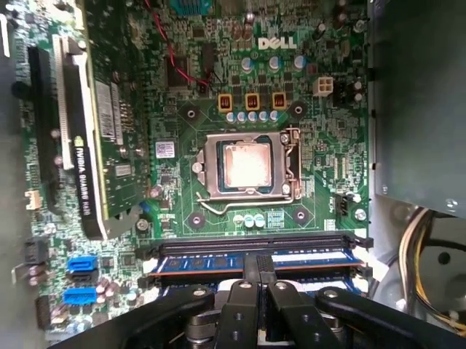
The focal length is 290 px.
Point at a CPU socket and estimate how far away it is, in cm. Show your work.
Position in the image: (248, 167)
Opposite edges: (196, 175), (300, 167)
Apparent size = sqrt((300 - 196)^2 + (175 - 167)^2) = 104 px
Physical size ≈ 7.3 cm
Distance = focal length * physical size / apparent size = 290 * 7.3 / 104 = 20.4 cm
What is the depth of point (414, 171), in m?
0.169
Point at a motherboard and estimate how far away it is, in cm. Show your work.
Position in the image: (193, 121)
Opposite edges: (26, 171), (368, 166)
Apparent size = sqrt((368 - 26)^2 + (171 - 166)^2) = 342 px
Physical size ≈ 24.4 cm
Distance = focal length * physical size / apparent size = 290 * 24.4 / 342 = 20.7 cm
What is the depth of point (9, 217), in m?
0.187
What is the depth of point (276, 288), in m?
0.119
